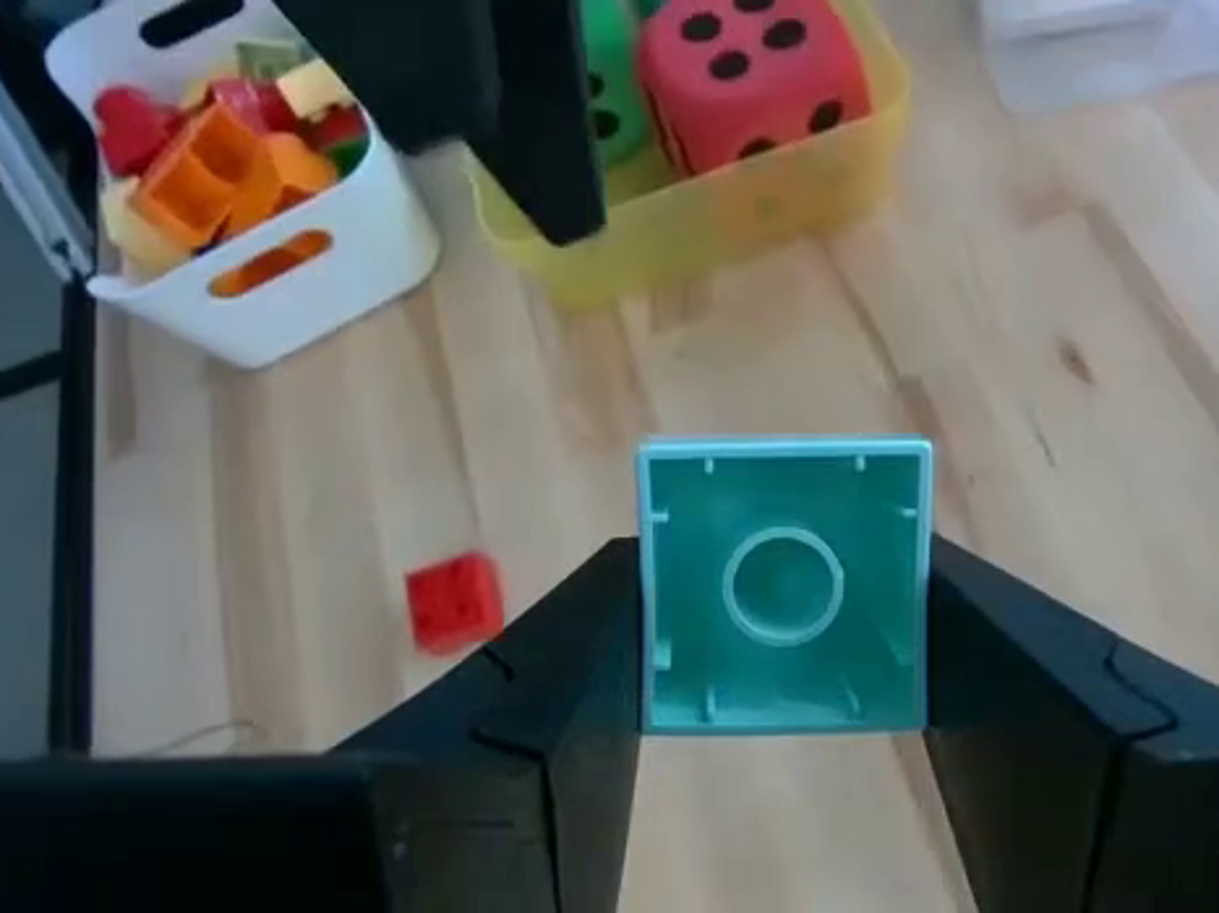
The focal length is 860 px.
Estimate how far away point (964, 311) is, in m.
0.369
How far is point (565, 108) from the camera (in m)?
0.159
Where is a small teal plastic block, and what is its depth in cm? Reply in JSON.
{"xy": [786, 588], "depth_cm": 9.2}
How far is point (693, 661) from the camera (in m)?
0.093
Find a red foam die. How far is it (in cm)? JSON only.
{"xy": [766, 69], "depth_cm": 33.5}
